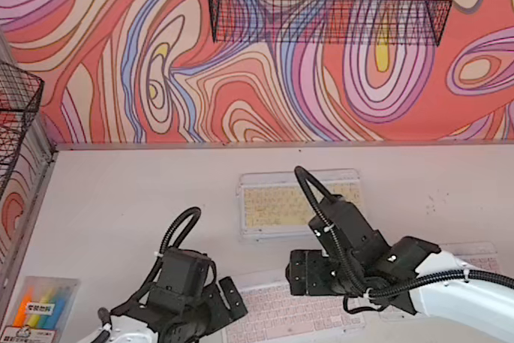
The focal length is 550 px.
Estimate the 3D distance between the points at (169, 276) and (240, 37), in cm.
55.2
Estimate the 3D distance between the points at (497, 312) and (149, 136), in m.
0.91
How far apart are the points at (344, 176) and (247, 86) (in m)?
0.28
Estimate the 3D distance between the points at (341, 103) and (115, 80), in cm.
47.5
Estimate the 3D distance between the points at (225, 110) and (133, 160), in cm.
25.2
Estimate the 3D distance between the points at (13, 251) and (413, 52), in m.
0.90
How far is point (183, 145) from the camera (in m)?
1.26
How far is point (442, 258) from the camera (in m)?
0.61
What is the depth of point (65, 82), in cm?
113.7
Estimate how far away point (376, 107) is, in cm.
119.5
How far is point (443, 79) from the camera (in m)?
1.15
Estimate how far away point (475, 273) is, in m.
0.57
